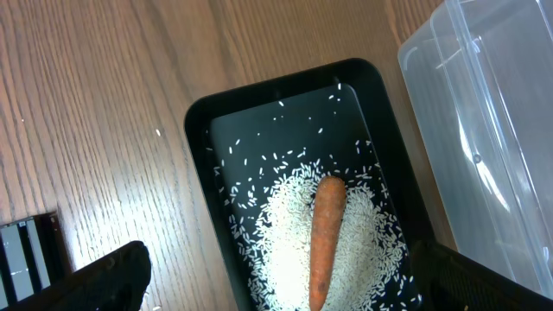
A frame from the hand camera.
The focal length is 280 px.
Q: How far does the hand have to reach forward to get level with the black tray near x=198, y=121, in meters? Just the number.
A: 0.178
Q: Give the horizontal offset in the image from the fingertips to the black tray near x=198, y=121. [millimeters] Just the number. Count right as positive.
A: -75
